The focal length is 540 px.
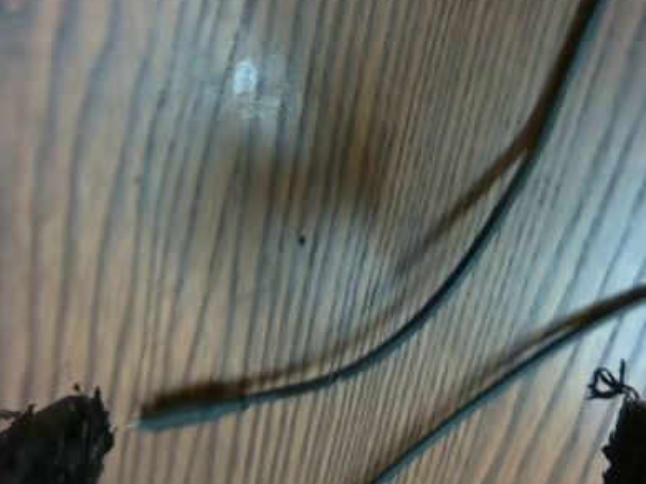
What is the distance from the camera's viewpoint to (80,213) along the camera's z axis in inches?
6.38

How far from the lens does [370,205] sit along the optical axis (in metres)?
0.154

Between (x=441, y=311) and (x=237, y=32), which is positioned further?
(x=441, y=311)

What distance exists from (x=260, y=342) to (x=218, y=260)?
30 millimetres

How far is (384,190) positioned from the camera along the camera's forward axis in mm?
152

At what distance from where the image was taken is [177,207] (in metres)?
0.159

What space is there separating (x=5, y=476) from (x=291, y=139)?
0.334 ft

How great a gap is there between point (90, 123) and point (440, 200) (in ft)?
0.329

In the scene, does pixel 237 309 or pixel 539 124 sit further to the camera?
pixel 237 309

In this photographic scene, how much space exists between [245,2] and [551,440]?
166mm

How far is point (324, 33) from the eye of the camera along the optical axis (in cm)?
13.9

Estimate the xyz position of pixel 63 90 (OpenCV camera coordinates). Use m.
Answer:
(-0.070, -0.041, 0.150)

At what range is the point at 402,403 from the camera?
0.177m

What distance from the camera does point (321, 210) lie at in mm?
156

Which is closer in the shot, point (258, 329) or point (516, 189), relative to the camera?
point (516, 189)

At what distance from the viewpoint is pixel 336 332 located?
0.169m

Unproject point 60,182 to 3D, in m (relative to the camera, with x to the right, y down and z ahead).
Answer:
(-0.075, -0.017, 0.159)

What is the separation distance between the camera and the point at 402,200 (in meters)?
0.153

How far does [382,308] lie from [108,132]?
94 mm

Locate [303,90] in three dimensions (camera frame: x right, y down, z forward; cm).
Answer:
(-0.5, -4.1, 14.4)
